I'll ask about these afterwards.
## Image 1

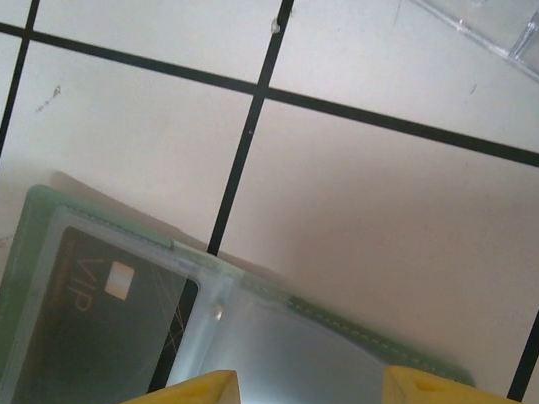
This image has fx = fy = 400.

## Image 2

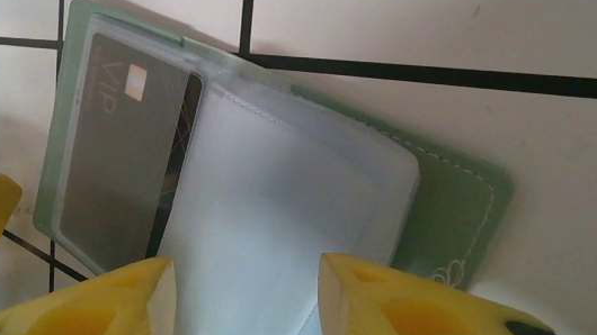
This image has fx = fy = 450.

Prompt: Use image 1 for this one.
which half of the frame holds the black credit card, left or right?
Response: Left.

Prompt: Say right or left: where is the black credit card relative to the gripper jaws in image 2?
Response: Left.

